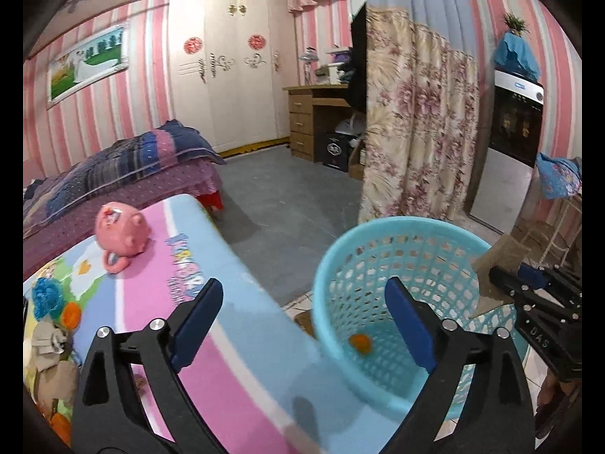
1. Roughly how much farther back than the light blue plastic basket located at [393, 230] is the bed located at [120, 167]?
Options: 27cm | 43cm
43cm
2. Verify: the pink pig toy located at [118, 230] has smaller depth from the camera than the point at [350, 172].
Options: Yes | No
Yes
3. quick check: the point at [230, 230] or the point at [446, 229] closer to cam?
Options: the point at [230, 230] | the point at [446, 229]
the point at [446, 229]
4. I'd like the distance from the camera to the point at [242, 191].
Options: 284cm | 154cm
154cm
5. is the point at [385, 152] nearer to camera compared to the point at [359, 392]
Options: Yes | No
No
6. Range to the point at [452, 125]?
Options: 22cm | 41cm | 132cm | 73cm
73cm
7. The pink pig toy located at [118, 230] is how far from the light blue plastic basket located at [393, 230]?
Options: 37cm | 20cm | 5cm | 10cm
37cm
